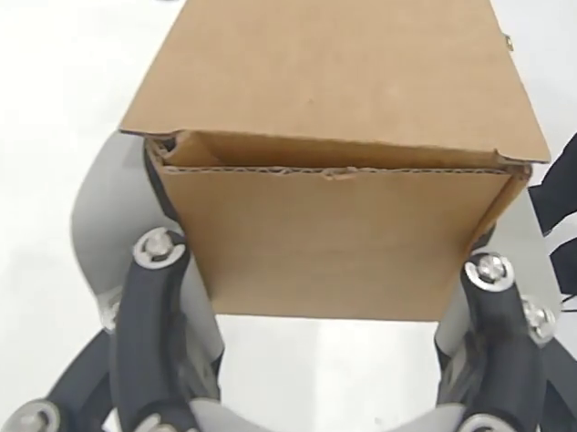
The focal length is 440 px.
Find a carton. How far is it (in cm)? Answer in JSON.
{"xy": [342, 64], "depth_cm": 10.2}
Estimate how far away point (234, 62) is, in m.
0.100
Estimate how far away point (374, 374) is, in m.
0.311
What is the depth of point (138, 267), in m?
0.084
